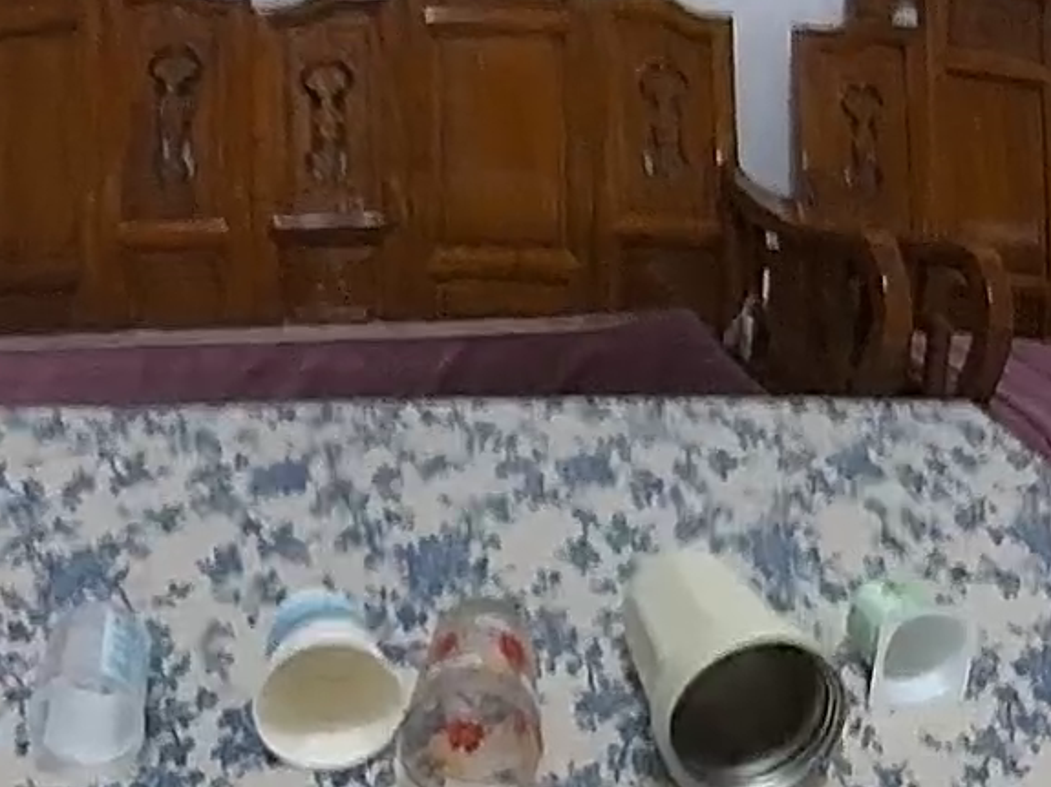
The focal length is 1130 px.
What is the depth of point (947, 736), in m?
0.563
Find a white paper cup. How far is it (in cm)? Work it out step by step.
Position in the image: (329, 703)
Edges: (263, 668), (405, 696)
Apparent span = √((405 − 263)² + (696 − 668)²) = 145 px
Actual span ≈ 6.9 cm
Depth = focal length × actual span / apparent span = 1130 × 6.9 / 145 = 53.8 cm
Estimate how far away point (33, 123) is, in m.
1.512
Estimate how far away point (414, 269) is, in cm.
158.7
